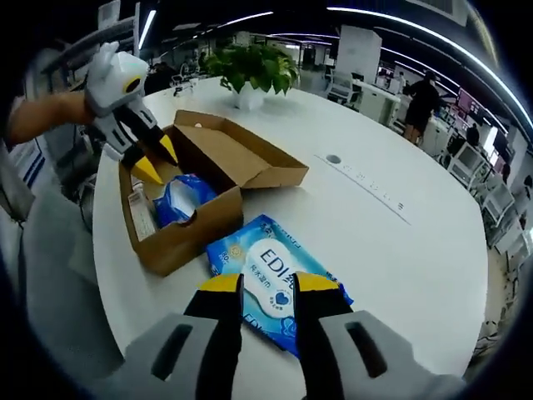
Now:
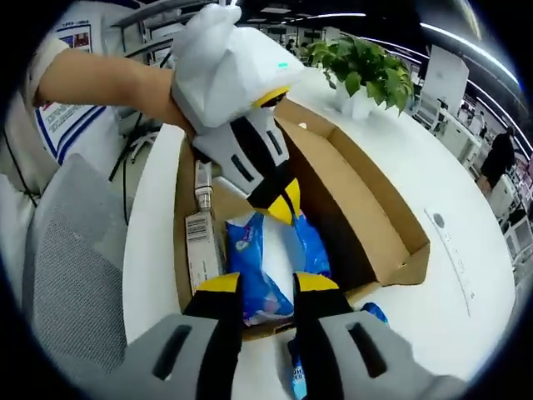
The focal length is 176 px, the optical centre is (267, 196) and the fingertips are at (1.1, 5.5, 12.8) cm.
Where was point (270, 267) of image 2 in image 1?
[176, 204]
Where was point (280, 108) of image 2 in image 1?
[179, 118]
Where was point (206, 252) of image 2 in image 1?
[141, 208]
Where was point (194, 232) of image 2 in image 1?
[133, 201]
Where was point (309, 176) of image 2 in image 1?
[196, 151]
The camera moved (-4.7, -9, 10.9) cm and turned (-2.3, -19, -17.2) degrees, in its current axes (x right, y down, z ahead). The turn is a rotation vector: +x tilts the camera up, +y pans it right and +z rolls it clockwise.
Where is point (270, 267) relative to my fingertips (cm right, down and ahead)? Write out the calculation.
Same point in image 1: (176, 204)
Lens distortion: small
Corrected for the turn = (176, 204) rotated by (2.3, 19, 17.2) degrees = (243, 180)
Shift in y = 180 - 267 = -87 px
Pixels from centre = 180 - 196 = -16 px
Depth = (focal length × move down - pixels from centre × move ahead) / shift = (176 × (-9) - (-16) × 10.9) / (-87) = (-1584 - (-174.4)) / (-87) = -1409.6 / (-87) = 16.2 cm
Right of the camera ≈ 0.3 cm
Down from the camera ≈ 7.0 cm
From the fingertips = (right, down, depth) - fingertips = (0.3, 7.0, 16.2) - (1.1, 5.5, 12.8) = (-0.8, 1.5, 3.4) cm
Between the fingers? no
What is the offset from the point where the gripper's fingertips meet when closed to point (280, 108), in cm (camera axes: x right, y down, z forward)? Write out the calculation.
Same point in image 1: (179, 118)
Lens distortion: too large to triangulate
Depth by eye ≈ 28.3 cm
Right of the camera ≈ 2.3 cm
Down from the camera ≈ -15.6 cm
From the fingertips = (right, down, depth) - fingertips = (2.3, -15.6, 28.3) - (1.1, 5.5, 12.8) = (1.2, -21.1, 15.5) cm
Between the fingers? no
